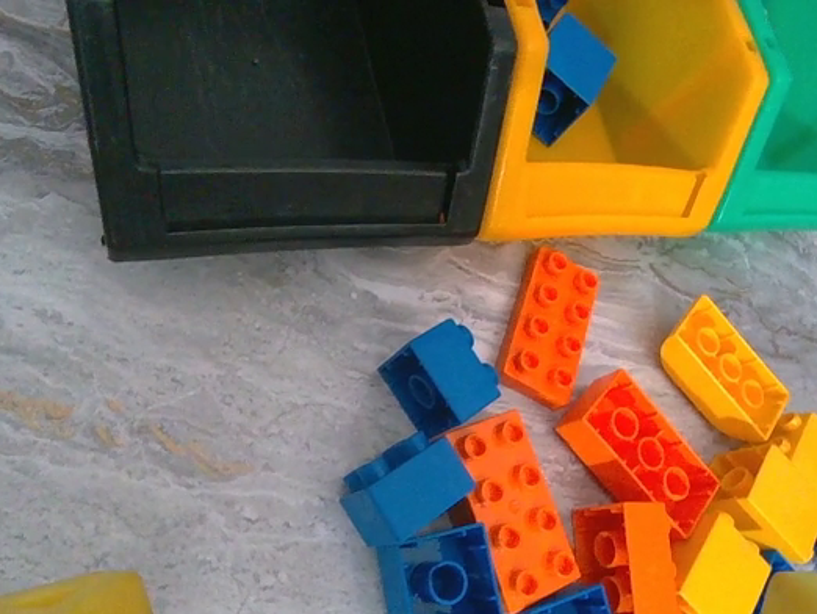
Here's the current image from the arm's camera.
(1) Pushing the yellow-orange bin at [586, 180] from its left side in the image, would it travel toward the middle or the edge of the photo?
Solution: the edge
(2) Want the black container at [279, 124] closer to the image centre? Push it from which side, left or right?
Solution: left
